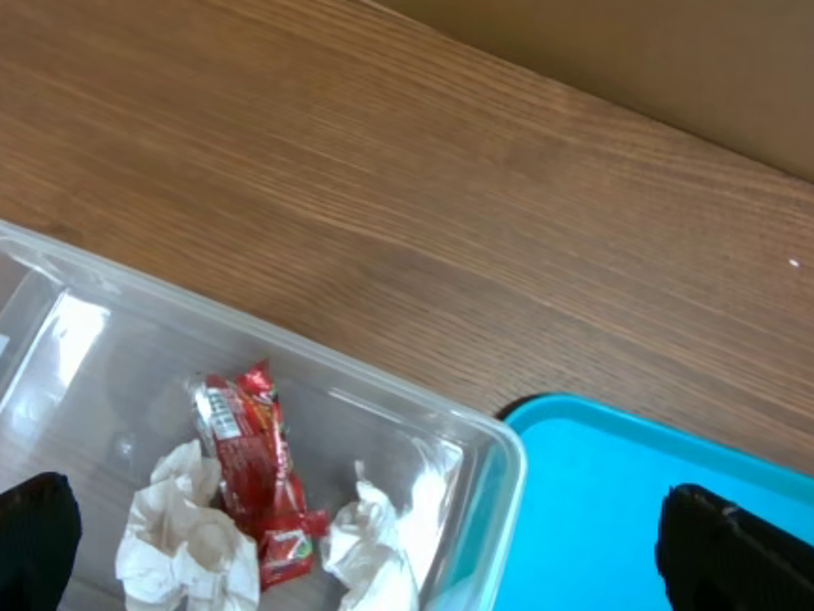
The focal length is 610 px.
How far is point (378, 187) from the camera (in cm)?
44.1
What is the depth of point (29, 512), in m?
0.082
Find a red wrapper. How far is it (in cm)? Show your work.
Pixel: (241, 422)
Opposite edges: (223, 378), (300, 574)
Size in the image = √((300 − 223)² + (574 − 378)²) = 211 px
Real size ≈ 12.0 cm
Distance from the camera = focal length × real size / size in the image = 610 × 12.0 / 211 = 34.7 cm
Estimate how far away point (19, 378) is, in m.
0.392
